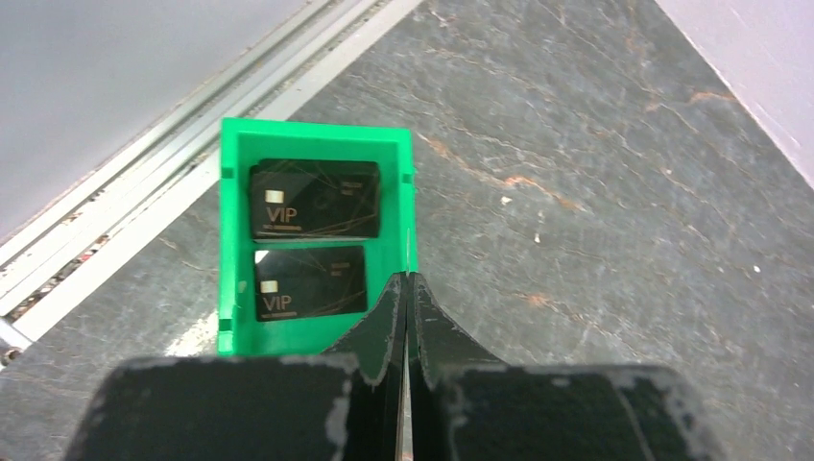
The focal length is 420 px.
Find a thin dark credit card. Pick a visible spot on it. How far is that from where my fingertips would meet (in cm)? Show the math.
Where the fingertips would meet: at (408, 283), depth ≈ 14.9 cm
Thin dark credit card: at (309, 279), depth ≈ 32.1 cm
Ahead = object depth − fingertip depth = 32.1 − 14.9 = 17.2 cm
Right of the fingertips ≈ -7.8 cm
Down from the fingertips ≈ 1.8 cm
Total distance = √(ahead² + right² + down²) = √(17.2² + (-7.8)² + 1.8²) = 19.0 cm
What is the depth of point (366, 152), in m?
0.29
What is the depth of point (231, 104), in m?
0.34
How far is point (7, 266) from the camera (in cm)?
28.6
